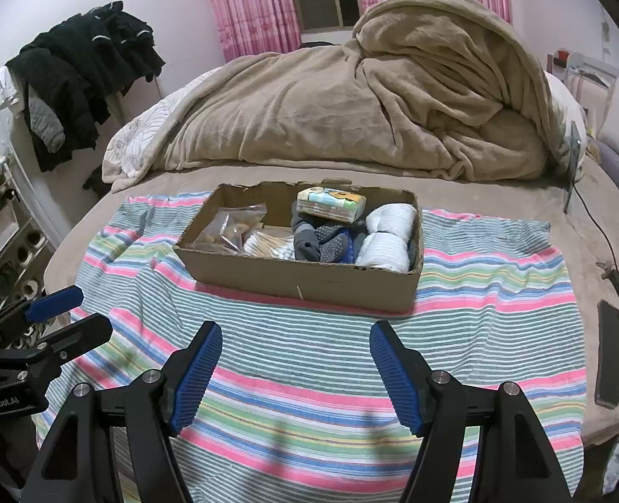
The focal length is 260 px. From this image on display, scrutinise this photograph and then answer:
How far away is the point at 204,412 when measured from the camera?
0.688ft

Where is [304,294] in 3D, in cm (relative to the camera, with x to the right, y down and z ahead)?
(-0.5, 4.3, 26.1)

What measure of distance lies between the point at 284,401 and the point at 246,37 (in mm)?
3139

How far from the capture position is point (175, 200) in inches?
17.43

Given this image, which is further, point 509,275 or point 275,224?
point 275,224

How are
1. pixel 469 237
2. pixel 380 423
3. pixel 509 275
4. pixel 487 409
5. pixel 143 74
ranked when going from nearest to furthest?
1. pixel 487 409
2. pixel 380 423
3. pixel 509 275
4. pixel 469 237
5. pixel 143 74

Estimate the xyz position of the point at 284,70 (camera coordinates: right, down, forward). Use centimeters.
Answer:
(-6.1, -48.8, 58.3)

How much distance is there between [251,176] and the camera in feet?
1.721

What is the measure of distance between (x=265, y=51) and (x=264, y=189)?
9.153 ft

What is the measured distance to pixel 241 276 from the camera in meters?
0.262

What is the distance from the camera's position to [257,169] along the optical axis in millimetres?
543

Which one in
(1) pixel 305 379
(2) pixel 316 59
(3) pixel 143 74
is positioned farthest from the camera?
(3) pixel 143 74

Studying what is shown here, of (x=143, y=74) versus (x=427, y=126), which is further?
(x=143, y=74)

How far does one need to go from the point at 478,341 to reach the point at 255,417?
0.220m

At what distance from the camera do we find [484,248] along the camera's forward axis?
29.5cm

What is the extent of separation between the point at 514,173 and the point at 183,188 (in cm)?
73.3

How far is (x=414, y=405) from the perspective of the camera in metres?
0.065

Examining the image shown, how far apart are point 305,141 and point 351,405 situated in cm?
45.8

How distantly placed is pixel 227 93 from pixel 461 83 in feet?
1.825

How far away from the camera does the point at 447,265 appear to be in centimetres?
28.3

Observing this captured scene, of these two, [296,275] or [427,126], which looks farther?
[427,126]

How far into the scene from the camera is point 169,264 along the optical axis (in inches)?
12.33

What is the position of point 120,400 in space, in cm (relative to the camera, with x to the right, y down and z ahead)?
(-6.0, 4.8, 5.7)
